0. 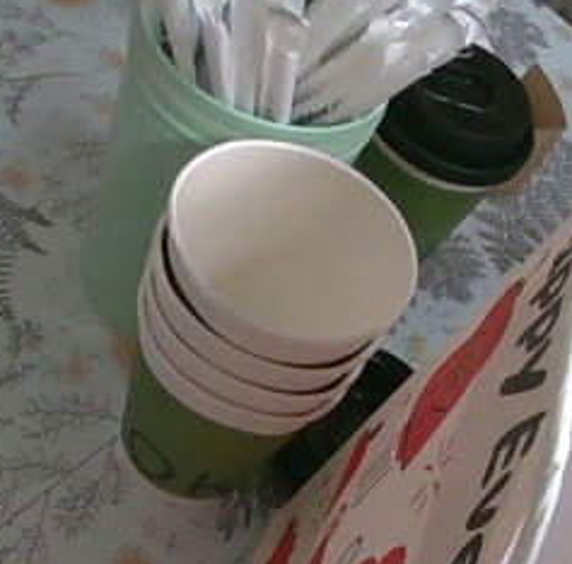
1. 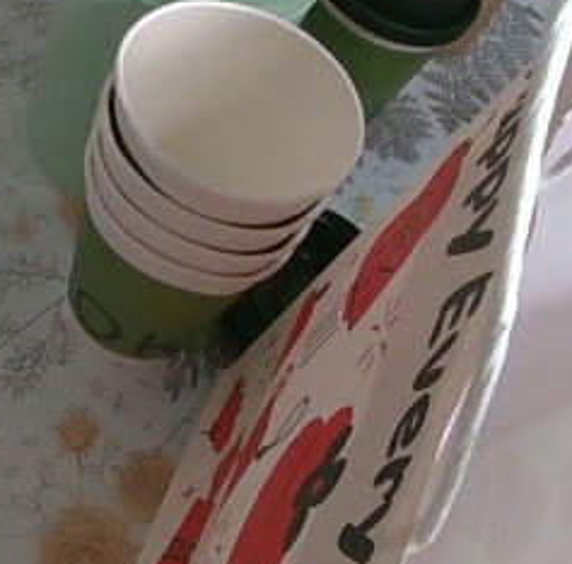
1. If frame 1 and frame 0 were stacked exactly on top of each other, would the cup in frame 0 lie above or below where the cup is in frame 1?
below
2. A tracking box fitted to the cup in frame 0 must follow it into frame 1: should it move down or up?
up
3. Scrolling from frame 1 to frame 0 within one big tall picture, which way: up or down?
up
